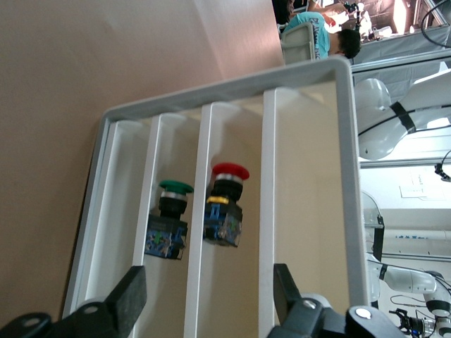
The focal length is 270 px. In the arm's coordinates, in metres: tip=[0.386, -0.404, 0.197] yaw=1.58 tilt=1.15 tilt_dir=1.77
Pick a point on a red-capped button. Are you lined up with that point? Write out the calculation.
Red-capped button: pixel (234, 169)
Going straight down, the gripper lands at: (16, 251)
Offset right in the image ≈ 0.098 m
Offset up in the image ≈ 0.073 m
Image right, in the arm's axes = (cos(yaw), sin(yaw)) = (cos(1.58), sin(1.58)) = (-0.009, 1.000)
Image up, in the arm's axes = (-sin(yaw), cos(yaw)) = (-1.000, -0.009)
Move = offset right × image right + offset up × image up = 0.098 × (-0.009, 1.000) + 0.073 × (-1.000, -0.009) = (-0.074, 0.097) m
Target = tip + move = (0.386, -0.404) + (-0.074, 0.097) = (0.312, -0.307) m
Distance to move = √((-0.074)² + 0.097²) = 0.122 m
Lined up (within 0.02 m)? 0.122 ≥ 0.02, so no
